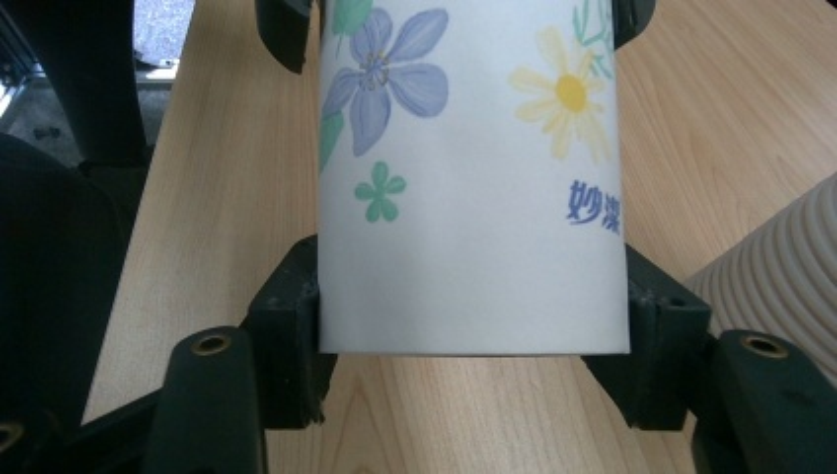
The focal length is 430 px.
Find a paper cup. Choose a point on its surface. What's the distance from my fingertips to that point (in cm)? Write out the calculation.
Where the fingertips would meet: at (451, 261), depth: about 11.2 cm
Paper cup: at (472, 224), depth: about 6.3 cm
Forward = object depth - fingertip depth = 6.3 - 11.2 = -4.9 cm
Right of the fingertips: about -0.1 cm
Down from the fingertips: about -0.8 cm
Total distance = sqrt(forward^2 + right^2 + down^2) = sqrt((-4.9)^2 + (-0.1)^2 + (-0.8)^2) = 5.0 cm
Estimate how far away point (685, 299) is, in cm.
7.0
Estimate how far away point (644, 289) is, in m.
0.074
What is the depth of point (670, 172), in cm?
26.4
